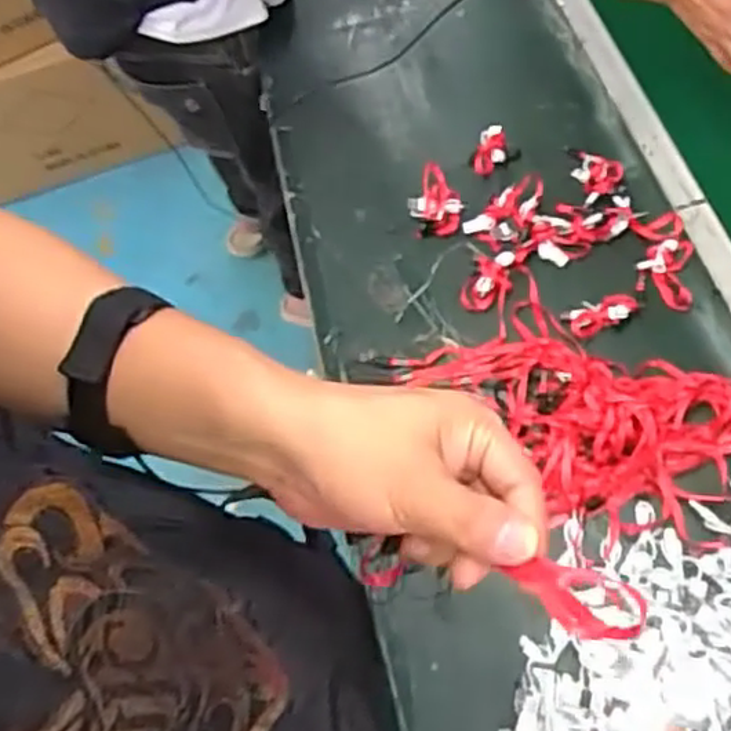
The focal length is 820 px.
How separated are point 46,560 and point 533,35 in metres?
0.918

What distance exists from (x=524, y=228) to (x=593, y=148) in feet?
0.528

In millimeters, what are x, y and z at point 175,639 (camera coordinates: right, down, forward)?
(-69, 102, 357)

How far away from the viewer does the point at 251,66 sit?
43.29 inches

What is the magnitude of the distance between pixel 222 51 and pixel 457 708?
2.689 ft

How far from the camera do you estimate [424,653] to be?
2.358 feet

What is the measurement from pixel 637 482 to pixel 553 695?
188 millimetres

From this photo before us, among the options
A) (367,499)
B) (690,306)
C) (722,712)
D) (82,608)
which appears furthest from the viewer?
(690,306)

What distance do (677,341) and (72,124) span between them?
148.5 centimetres

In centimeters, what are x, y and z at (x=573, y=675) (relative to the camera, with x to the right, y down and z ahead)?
(16.5, 23.5, 66.4)

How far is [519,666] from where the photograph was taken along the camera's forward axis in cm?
69.4

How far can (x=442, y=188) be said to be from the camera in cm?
91.2

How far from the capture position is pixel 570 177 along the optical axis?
901 mm

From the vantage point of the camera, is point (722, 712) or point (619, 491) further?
point (619, 491)

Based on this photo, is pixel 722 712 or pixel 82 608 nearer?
pixel 82 608

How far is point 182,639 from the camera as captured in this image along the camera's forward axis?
0.360 meters

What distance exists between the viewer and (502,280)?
2.795ft

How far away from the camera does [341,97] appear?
99.2 cm

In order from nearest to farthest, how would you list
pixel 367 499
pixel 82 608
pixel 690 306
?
pixel 82 608 < pixel 367 499 < pixel 690 306

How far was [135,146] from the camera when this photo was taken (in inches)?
73.74

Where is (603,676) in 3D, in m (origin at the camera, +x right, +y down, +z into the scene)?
(0.185, 0.232, 0.647)

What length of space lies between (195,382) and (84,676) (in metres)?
0.130

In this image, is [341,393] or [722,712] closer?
[341,393]
